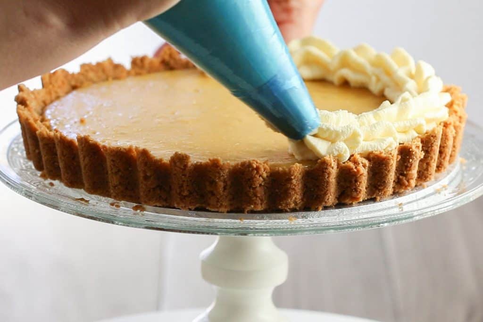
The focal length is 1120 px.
1. distance the graham cracker crust at (218, 174) and the tart at (228, 139)
Tell me briefly.
About 5.0 cm.
2. Quick one: depth of the graham cracker crust at (218, 174)? Tell me briefly.
Looks like 58.5 cm.
3. Measure longest side of the tart. Tell me briefly.
24.7 cm or so.
4. From the image, estimate how long the graham cracker crust at (218, 174) really is. Tell me briefly.
22.4 cm, roughly.
